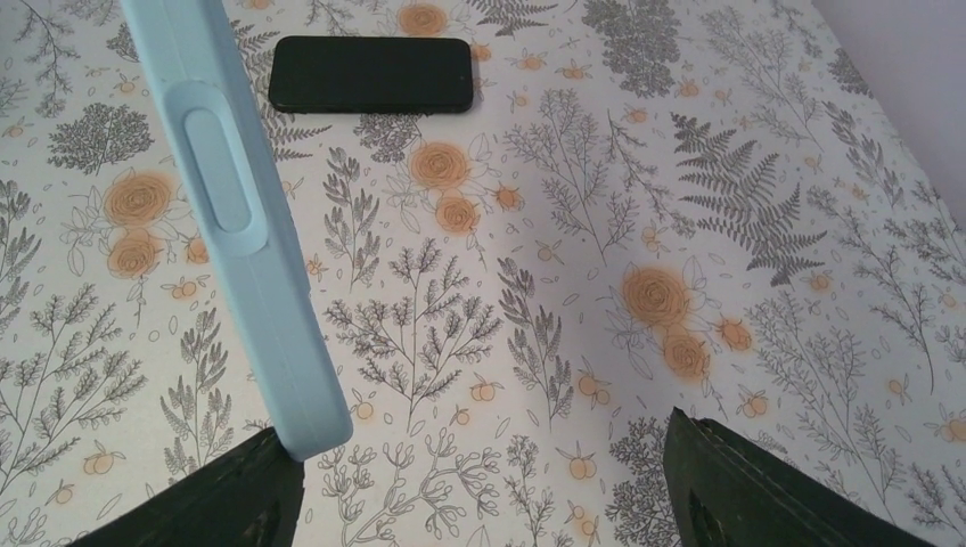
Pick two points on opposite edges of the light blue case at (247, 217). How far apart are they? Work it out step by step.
Physical span ≈ 1.4 cm
Edges: (202, 233), (286, 205)
Span in the image = √((286 - 202)² + (233 - 205)²) = 89 px
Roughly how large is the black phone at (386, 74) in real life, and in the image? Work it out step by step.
Physical span ≈ 14.7 cm
Edges: (271, 74), (472, 74)
Span in the image = 472 - 271 = 201 px
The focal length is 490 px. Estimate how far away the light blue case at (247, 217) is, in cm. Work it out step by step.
Depth = focal length · physical span / span in the image = 490 · 1.4 / 89 = 7.7 cm
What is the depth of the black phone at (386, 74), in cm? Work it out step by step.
Depth = focal length · physical span / span in the image = 490 · 14.7 / 201 = 35.8 cm
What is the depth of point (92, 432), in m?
0.26
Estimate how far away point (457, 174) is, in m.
0.34
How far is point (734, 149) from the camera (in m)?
0.38
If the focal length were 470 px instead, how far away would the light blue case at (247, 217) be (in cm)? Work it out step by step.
Depth = focal length · physical span / span in the image = 470 · 1.4 / 89 = 7.4 cm
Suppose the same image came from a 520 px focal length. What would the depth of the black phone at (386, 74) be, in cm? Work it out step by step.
Depth = focal length · physical span / span in the image = 520 · 14.7 / 201 = 38.0 cm
